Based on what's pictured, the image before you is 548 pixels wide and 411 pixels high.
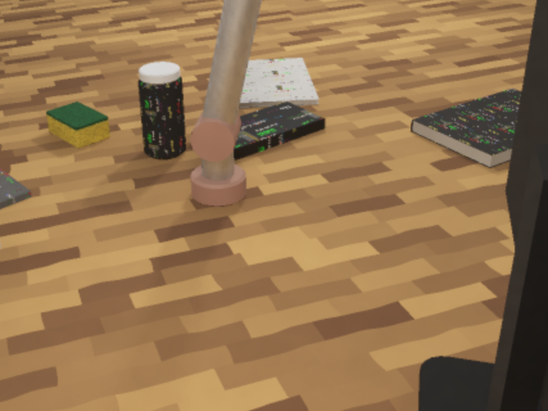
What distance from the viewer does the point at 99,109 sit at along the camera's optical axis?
1318mm

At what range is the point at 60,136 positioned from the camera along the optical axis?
1.202 meters

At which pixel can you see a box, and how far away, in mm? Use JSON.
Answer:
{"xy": [275, 127], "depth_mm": 1193}

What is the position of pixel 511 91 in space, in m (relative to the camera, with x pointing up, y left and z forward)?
(0.201, -0.412, 1.318)

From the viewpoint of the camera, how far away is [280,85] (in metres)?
1.390

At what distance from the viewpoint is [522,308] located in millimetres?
540

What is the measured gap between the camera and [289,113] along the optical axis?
1.243 meters

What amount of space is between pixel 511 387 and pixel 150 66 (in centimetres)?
72.7

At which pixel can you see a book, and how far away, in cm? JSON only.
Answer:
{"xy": [277, 84], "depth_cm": 139.6}

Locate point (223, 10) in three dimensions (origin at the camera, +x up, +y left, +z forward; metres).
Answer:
(0.243, 0.062, 0.893)

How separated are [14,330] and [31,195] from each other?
304 mm

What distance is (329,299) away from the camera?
835 millimetres

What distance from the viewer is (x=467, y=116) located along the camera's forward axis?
1.226 meters

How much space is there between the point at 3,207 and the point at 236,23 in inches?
16.77

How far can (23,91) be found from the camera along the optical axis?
1.402m

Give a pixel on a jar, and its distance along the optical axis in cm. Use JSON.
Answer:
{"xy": [162, 109], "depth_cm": 108.8}
